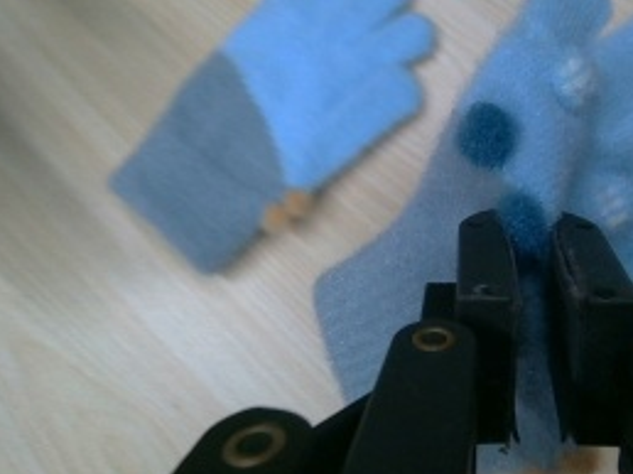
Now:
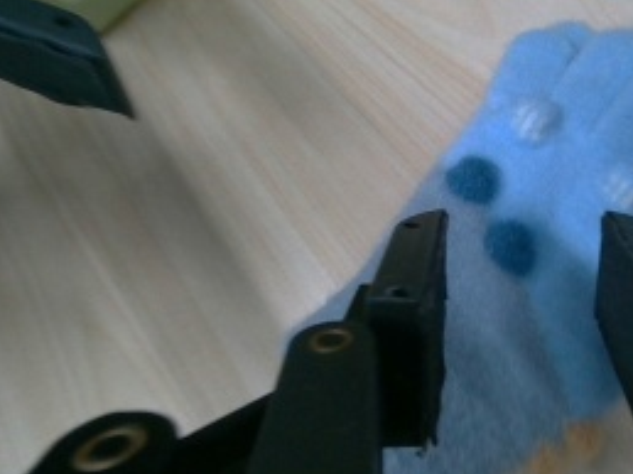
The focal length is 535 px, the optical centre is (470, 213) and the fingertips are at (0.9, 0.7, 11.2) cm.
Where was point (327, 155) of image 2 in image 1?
[117, 51]
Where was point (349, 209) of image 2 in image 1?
[138, 91]
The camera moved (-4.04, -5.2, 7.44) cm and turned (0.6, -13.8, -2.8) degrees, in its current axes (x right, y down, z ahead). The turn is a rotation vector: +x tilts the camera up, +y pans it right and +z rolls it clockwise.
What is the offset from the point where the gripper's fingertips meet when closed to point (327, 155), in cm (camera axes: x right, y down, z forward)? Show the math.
Same point in image 1: (117, 51)
Lens distortion: small
Without the rotation = (117, 51) rotated by (-0.6, 13.8, 2.8) degrees = (287, 63)
Parallax in y = 63 − 155 = -92 px
Pixels from centre = 63 − 213 = -150 px
Depth = (focal length × move down − pixels from centre × move ahead) ÷ parallax = (535 × (-5.2) − (-150) × 7.44) ÷ (-92) = (-2782 − (-1116)) ÷ (-92) = -1666 ÷ (-92) = 18.1 cm
Right of the camera = (x − centre x) × depth ÷ focal length = (327 − 470) × 18.1 ÷ 535 = -4.8 cm
Down from the camera = (y − centre y) × depth ÷ focal length = (155 − 213) × 18.1 ÷ 535 = -2.0 cm
From the fingertips = (right, down, depth) − fingertips = (-4.8, -2.0, 18.1) − (0.9, 0.7, 11.2) = (-5.7, -2.7, 6.9) cm
Between the fingers? no
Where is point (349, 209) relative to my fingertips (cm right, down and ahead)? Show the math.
Same point in image 1: (138, 91)
Lens distortion: small
Without the rotation = (138, 91) rotated by (-0.6, 13.8, 2.8) degrees = (302, 98)
Parallax in y = 98 − 209 = -111 px
Pixels from centre = 98 − 213 = -115 px
Depth = (focal length × move down − pixels from centre × move ahead) ÷ parallax = (535 × (-5.2) − (-115) × 7.44) ÷ (-111) = (-2782 − (-855.6)) ÷ (-111) = -1926.4 ÷ (-111) = 17.4 cm
Right of the camera = (x − centre x) × depth ÷ focal length = (349 − 470) × 17.4 ÷ 535 = -3.9 cm
Down from the camera = (y − centre y) × depth ÷ focal length = (209 − 213) × 17.4 ÷ 535 = -0.1 cm
From the fingertips = (right, down, depth) − fingertips = (-3.9, -0.1, 17.4) − (0.9, 0.7, 11.2) = (-4.8, -0.8, 6.2) cm
Between the fingers? no
